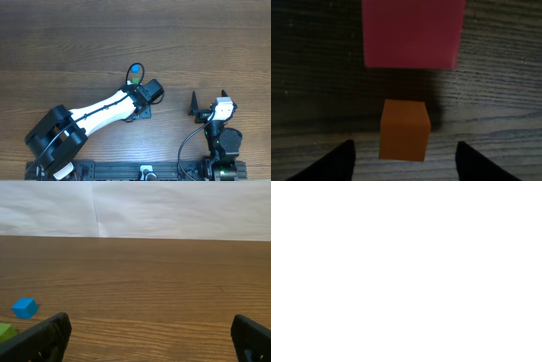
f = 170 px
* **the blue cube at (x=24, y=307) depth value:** 308 mm
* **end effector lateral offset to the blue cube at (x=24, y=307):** left: 233 mm
